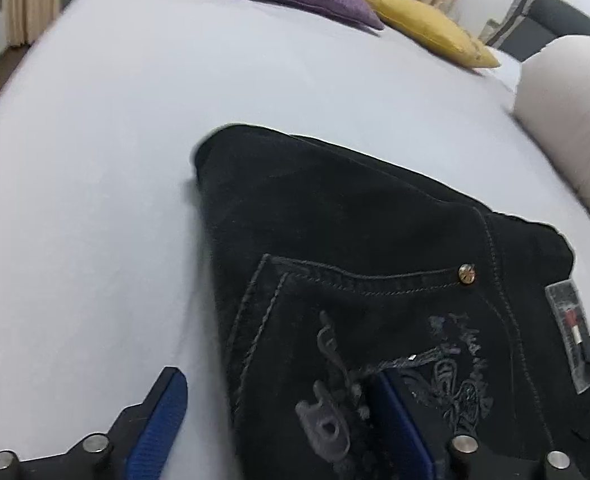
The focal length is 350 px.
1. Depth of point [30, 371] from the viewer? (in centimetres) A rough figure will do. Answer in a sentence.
Its depth is about 12 centimetres.
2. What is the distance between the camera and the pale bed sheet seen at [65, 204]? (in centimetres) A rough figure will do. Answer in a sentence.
I'd say 18 centimetres.
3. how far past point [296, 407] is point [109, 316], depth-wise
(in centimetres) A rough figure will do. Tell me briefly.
Close to 3 centimetres.
